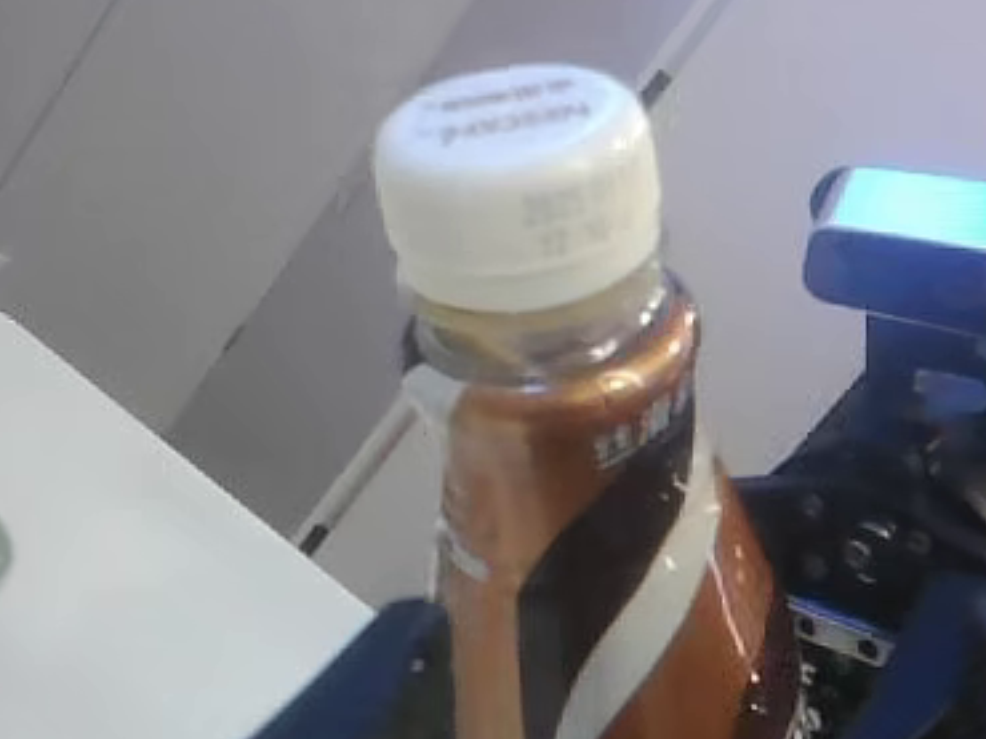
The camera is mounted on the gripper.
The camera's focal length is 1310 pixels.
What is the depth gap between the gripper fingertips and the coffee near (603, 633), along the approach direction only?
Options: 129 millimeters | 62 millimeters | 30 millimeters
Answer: 30 millimeters
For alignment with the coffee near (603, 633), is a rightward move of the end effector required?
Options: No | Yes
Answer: No
